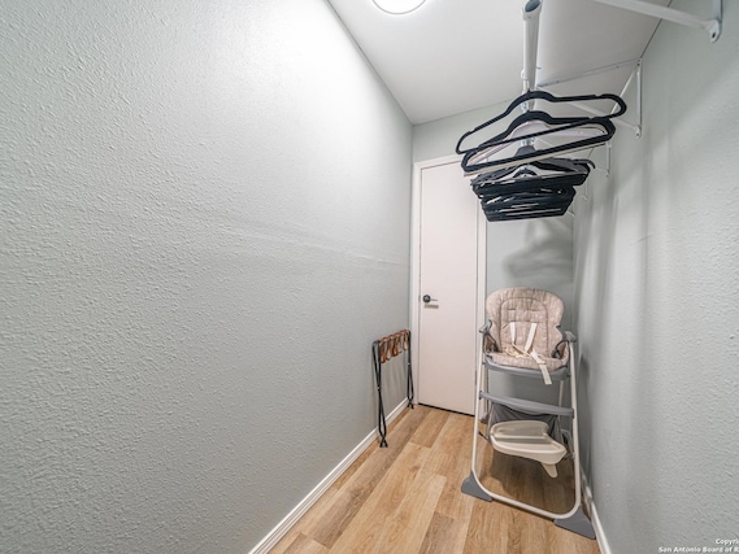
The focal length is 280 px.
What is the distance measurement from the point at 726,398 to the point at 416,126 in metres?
2.52

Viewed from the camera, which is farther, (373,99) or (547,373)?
(373,99)

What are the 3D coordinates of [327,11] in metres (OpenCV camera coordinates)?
(-0.22, -1.37, 1.41)

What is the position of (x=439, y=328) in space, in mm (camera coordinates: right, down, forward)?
(584, 446, 2417)

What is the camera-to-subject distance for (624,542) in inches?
40.6

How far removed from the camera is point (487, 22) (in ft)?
4.99

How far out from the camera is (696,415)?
2.30 ft

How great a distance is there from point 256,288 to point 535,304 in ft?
5.65

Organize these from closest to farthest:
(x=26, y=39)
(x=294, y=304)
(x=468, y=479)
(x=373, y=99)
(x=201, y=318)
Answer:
(x=26, y=39)
(x=201, y=318)
(x=294, y=304)
(x=468, y=479)
(x=373, y=99)

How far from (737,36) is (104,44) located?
1.39m

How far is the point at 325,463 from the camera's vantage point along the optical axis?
1440mm

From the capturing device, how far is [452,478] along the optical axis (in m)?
1.59

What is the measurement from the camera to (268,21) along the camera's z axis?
3.48 feet

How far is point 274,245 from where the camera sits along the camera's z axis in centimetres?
112

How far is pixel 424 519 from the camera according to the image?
131 cm

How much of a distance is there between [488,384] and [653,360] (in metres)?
1.49

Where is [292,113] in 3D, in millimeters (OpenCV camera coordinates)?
(-344, -716, 1195)

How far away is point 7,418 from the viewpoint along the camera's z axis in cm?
50

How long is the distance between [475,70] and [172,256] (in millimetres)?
2133

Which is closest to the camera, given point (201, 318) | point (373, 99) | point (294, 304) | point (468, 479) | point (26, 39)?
point (26, 39)

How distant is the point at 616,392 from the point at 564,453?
0.48 m

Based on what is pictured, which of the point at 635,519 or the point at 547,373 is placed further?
the point at 547,373

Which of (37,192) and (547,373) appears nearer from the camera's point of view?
(37,192)
